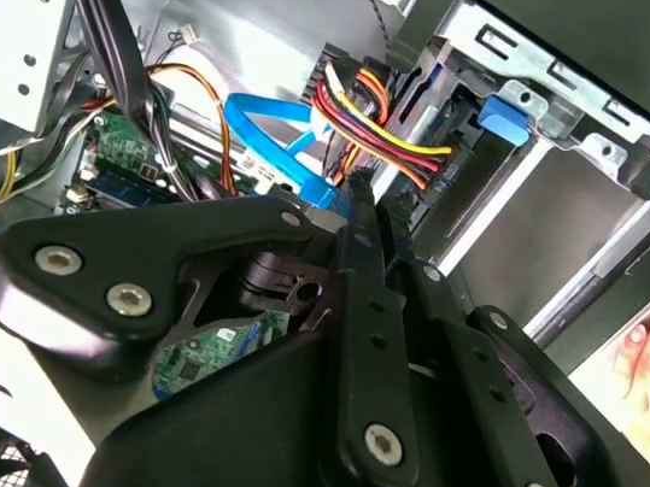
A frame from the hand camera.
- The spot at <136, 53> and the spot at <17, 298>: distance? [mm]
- 147 mm
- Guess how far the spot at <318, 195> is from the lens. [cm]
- 16.8 cm
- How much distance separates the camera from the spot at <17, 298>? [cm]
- 6.5 cm
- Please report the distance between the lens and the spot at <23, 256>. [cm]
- 6.8 cm
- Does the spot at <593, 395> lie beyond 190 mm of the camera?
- yes
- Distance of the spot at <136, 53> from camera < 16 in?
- yes
